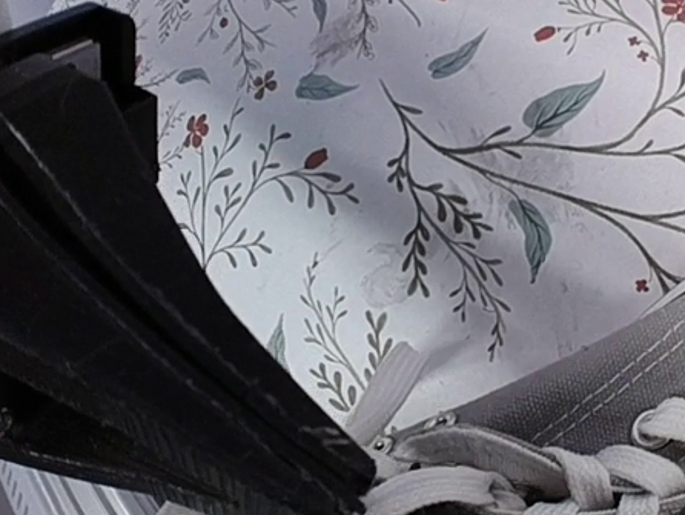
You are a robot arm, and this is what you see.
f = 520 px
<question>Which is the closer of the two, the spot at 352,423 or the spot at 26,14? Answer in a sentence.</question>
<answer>Between the spot at 352,423 and the spot at 26,14, the lens is nearest to the spot at 352,423.</answer>
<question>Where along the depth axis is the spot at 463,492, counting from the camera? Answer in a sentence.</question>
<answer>The distance between the camera and the spot at 463,492 comes out to 8.2 cm.</answer>
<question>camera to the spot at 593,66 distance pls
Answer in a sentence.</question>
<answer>Relative to the camera, the spot at 593,66 sits at a depth of 15.1 cm.</answer>
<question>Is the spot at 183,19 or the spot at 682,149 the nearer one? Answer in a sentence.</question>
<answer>Of the two, the spot at 183,19 and the spot at 682,149, the one nearest the camera is the spot at 682,149.</answer>
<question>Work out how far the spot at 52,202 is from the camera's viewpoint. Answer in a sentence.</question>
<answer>The spot at 52,202 appears at a camera distance of 6.4 cm.</answer>
